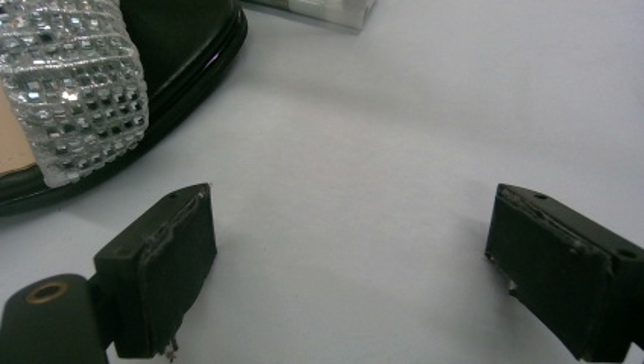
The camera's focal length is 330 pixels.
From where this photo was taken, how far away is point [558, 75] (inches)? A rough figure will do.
6 inches
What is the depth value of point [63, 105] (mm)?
84 millimeters
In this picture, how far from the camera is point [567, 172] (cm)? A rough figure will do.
12 centimeters
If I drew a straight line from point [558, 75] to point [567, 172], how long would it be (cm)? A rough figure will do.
5 centimeters
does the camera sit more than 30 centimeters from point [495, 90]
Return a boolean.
false
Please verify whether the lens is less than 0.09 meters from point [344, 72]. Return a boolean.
false
